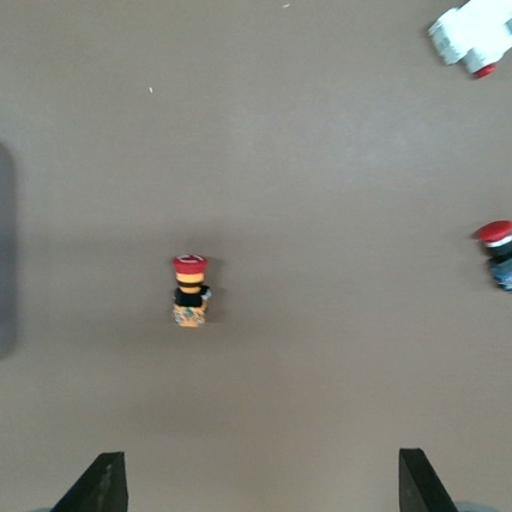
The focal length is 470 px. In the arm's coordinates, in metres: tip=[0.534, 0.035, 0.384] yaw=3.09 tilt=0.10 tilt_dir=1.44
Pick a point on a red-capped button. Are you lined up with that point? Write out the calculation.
Red-capped button: at (497, 230)
Where the gripper would land: (282, 269)
Error right in the picture: about 0.239 m
Error up in the picture: about 0.045 m
Picture right, in the arm's axes = (cos(yaw), sin(yaw)) = (cos(3.09), sin(3.09)) = (-0.999, 0.052)
Picture up, in the arm's axes = (-sin(yaw), cos(yaw)) = (-0.052, -0.999)
Move = error right * picture right + error up * picture up = 0.239 * (-0.999, 0.052) + 0.045 * (-0.052, -0.999) = (-0.241, -0.033) m
New position = tip + move = (0.534, 0.035) + (-0.241, -0.033) = (0.293, 0.002) m
Length of the move = sqrt((-0.241)^2 + (-0.033)^2) = 0.243 m
Lined up (within 0.02 m)? 0.243 >= 0.02, so no
